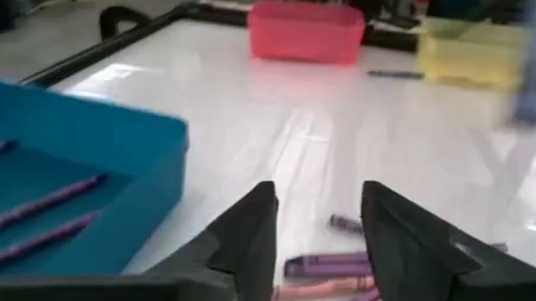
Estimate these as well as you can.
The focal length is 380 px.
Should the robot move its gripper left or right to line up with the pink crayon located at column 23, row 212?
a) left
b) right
a
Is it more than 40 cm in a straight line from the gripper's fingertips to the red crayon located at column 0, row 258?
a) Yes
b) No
b
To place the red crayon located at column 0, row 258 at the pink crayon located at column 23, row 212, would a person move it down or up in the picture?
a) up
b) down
a
